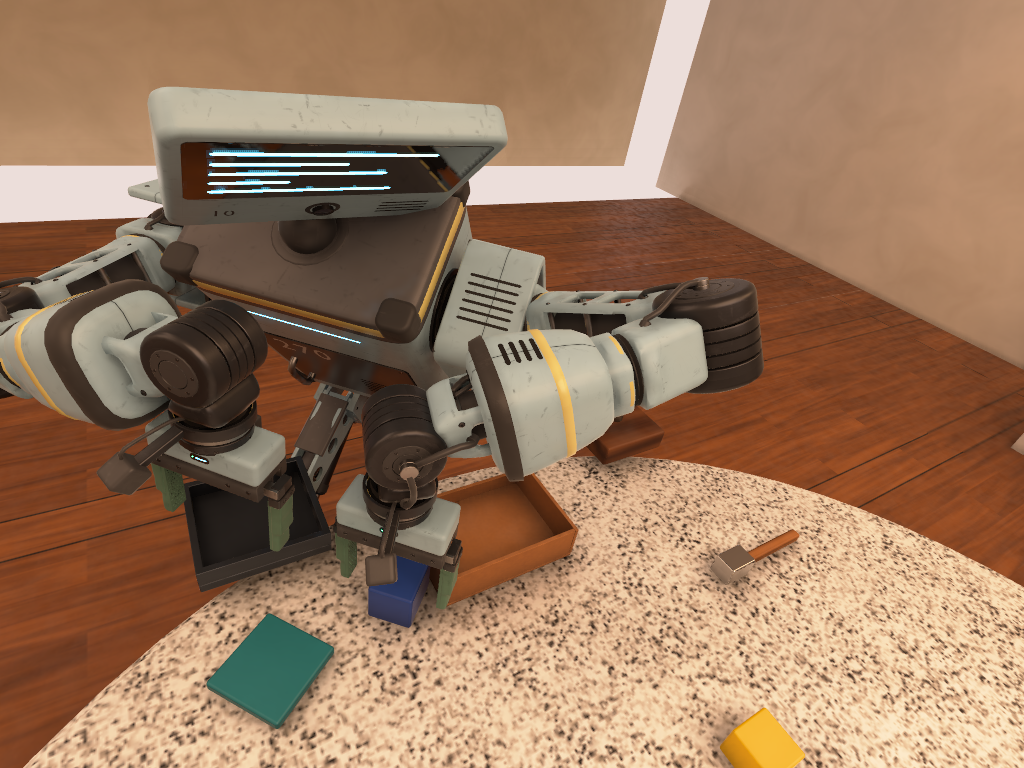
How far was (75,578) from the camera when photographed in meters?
1.397

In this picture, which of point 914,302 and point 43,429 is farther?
point 914,302

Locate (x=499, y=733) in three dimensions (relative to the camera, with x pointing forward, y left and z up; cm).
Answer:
(54.4, 1.2, -33.8)

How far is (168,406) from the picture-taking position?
0.485 metres

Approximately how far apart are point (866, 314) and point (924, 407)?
3.399ft

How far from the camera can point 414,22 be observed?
4083 millimetres

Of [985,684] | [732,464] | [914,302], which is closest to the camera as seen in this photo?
[985,684]

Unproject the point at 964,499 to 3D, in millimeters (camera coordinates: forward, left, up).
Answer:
(2188, -1759, -449)

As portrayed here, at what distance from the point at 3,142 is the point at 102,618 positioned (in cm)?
349.8

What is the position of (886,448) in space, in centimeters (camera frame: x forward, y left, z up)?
(239.0, -159.0, -27.4)

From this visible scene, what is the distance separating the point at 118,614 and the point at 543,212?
11.846ft

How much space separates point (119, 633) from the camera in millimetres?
1307

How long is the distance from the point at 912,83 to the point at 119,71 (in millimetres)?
4836

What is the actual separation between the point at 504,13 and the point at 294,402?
3.808 m

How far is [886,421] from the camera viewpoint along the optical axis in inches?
100.96

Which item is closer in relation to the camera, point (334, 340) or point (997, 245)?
point (334, 340)

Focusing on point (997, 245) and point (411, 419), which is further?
point (997, 245)

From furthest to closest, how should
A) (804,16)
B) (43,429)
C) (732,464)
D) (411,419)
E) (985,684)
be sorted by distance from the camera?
(804,16)
(732,464)
(43,429)
(985,684)
(411,419)

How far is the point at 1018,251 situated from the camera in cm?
316.3

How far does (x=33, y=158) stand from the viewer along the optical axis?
3.453m

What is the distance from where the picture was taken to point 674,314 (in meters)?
0.515

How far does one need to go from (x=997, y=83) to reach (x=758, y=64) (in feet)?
5.233

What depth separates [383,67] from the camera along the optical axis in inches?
163.33
